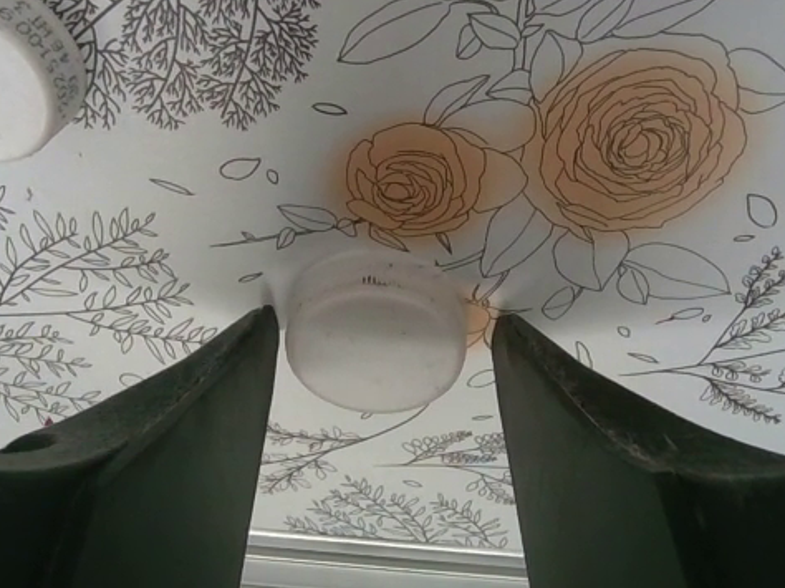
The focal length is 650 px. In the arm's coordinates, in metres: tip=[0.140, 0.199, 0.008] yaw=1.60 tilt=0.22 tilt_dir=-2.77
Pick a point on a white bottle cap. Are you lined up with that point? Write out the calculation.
White bottle cap: pixel (370, 343)
Spot straight below the gripper: (381, 324)
Error right in the picture ≈ -0.002 m
Error up in the picture ≈ 0.004 m
Picture right, in the arm's axes = (cos(yaw), sin(yaw)) = (cos(1.60), sin(1.60)) = (-0.029, 1.000)
Picture up, in the arm's axes = (-sin(yaw), cos(yaw)) = (-1.000, -0.029)
Move = error right × picture right + error up × picture up = -0.002 × (-0.029, 1.000) + 0.004 × (-1.000, -0.029) = (-0.004, -0.002) m
Target = tip + move = (0.140, 0.199) + (-0.004, -0.002) = (0.136, 0.197) m
Length of the move = √((-0.004)² + (-0.002)²) = 0.004 m
Lined up (within 0.02 m)? 0.004 < 0.02, so yes
